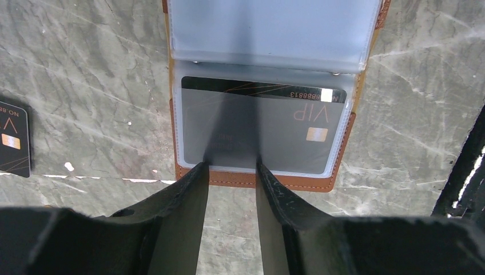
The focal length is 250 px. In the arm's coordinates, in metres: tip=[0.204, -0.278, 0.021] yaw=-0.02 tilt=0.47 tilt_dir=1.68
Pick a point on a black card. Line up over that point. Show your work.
Black card: pixel (14, 124)
Going straight down, the gripper lands at: (232, 166)
Error right in the image ≈ -0.136 m
Error up in the image ≈ 0.022 m
Image right, in the arm's axes = (cos(yaw), sin(yaw)) = (cos(-0.02), sin(-0.02)) = (1.000, -0.020)
Image up, in the arm's axes = (-sin(yaw), cos(yaw)) = (0.020, 1.000)
Move = error right × image right + error up × image up = -0.136 × (1.000, -0.020) + 0.022 × (0.020, 1.000) = (-0.136, 0.025) m
Target = tip + move = (0.204, -0.278) + (-0.136, 0.025) = (0.068, -0.253) m
Distance to move = √((-0.136)² + 0.025²) = 0.138 m
Lined up before the move (within 0.02 m)? 0.138 ≥ 0.02, so no
